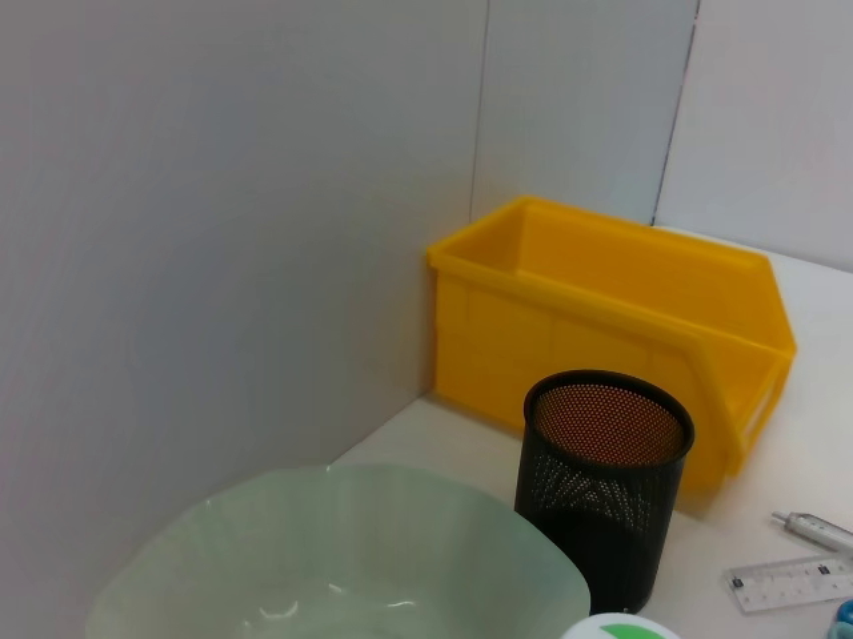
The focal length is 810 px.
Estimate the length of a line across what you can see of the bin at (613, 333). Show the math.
True span ≈ 25.3 cm
Edge pixels: (426, 250), (775, 407)
Span in the image = √((775 − 426)² + (407 − 250)²) = 383 px
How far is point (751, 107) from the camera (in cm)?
81.6
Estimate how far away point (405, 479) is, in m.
0.43
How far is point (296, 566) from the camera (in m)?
0.42
